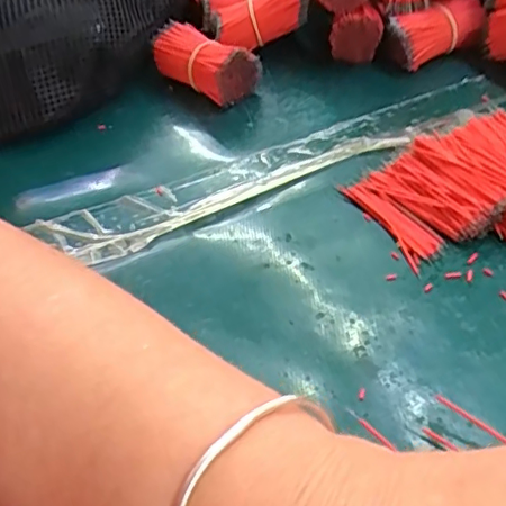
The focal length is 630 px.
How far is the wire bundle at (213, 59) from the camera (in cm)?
41.0
